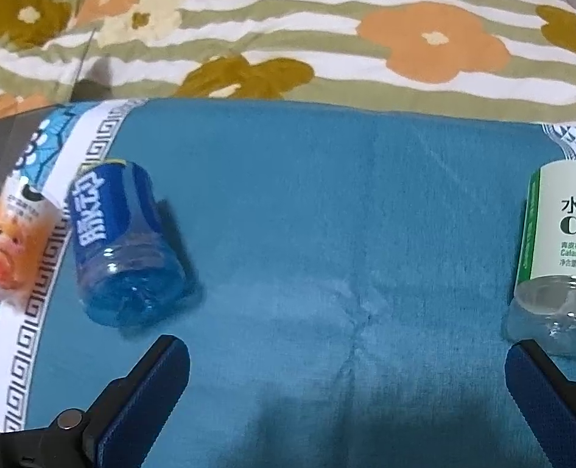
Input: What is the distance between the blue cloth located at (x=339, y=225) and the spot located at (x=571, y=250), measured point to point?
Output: 14.1 centimetres
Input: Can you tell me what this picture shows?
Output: A blue surface holds a blue-labelled bottle on the left and a green-and-white one on the right, with an orange item at the left edge, floral fabric behind and dark gripper fingers in front.
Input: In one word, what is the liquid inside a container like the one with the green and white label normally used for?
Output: Drinking
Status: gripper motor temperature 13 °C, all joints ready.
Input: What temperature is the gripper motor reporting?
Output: The gripper motor is reporting 13 °C.
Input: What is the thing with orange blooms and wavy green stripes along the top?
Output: Patterned floral fabric
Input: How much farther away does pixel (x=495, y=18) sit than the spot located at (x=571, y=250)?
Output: 46.5 centimetres
